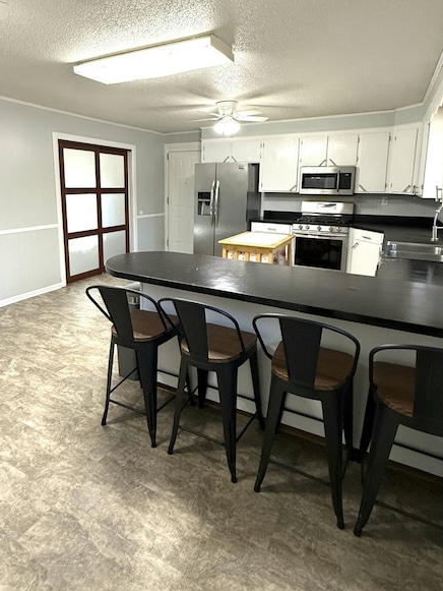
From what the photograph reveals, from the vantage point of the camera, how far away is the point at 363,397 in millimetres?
1963

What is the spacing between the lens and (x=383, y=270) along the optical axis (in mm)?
2548

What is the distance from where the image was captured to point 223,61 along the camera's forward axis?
7.28 feet

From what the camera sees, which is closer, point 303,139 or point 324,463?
point 324,463

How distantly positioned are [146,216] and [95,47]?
384cm

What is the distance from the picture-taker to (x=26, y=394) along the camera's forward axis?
2.49 metres

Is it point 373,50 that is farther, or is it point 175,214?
point 175,214

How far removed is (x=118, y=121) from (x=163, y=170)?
141cm

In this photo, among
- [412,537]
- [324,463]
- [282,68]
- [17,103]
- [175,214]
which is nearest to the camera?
[412,537]

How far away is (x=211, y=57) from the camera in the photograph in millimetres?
2137

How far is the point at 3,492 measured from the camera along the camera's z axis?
1770 millimetres

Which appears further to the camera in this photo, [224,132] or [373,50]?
[224,132]

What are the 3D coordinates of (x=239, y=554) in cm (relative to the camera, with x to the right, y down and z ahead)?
(6, 101, 157)

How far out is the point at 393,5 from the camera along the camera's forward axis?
5.45 ft

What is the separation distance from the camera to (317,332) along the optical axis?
4.53ft

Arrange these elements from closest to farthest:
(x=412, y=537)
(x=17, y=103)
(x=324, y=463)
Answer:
1. (x=412, y=537)
2. (x=324, y=463)
3. (x=17, y=103)

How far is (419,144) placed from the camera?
4.03 metres

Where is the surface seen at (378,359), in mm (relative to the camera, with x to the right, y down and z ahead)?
(763, 285, 1813)

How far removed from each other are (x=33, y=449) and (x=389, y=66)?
3.73 m

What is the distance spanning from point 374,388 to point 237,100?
3.43 metres

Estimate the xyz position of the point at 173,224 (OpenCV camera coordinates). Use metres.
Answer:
(-0.94, -1.42, 6.33)

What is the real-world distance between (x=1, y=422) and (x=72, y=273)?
10.1ft

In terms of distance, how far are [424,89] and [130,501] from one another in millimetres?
4220
